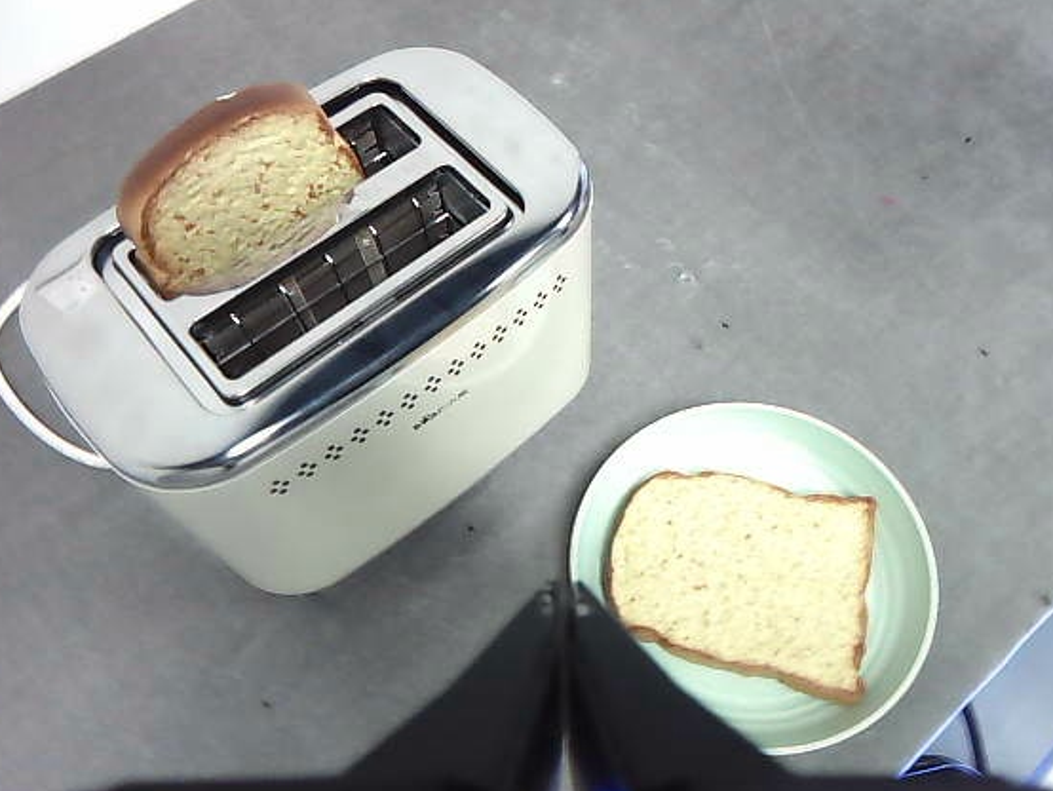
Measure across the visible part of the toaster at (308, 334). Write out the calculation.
True size ≈ 24.8 cm
Edges: (114, 473), (573, 145)
Size in the image = √((573 - 114)² + (473 - 145)²) = 564 px
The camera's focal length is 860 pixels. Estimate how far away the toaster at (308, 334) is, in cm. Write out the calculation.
Depth = focal length · true size / size in the image = 860 · 24.8 / 564 = 37.8 cm
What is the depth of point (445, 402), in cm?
41.0
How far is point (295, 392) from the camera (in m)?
0.352
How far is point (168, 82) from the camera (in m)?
0.696
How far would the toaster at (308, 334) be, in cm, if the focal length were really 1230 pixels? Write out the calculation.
Depth = focal length · true size / size in the image = 1230 · 24.8 / 564 = 54.1 cm
